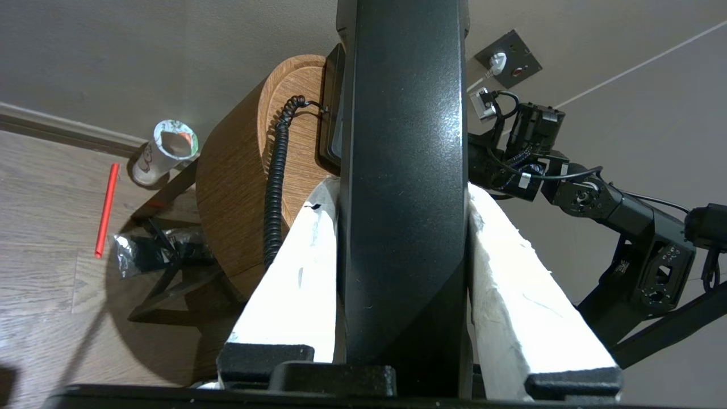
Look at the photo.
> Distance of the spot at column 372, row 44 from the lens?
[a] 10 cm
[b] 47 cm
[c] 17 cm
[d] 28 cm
a
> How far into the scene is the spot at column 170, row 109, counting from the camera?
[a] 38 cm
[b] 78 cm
b
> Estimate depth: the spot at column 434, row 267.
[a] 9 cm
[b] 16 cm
a
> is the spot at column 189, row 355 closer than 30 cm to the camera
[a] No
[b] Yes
a
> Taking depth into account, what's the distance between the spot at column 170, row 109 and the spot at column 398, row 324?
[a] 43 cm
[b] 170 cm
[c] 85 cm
c
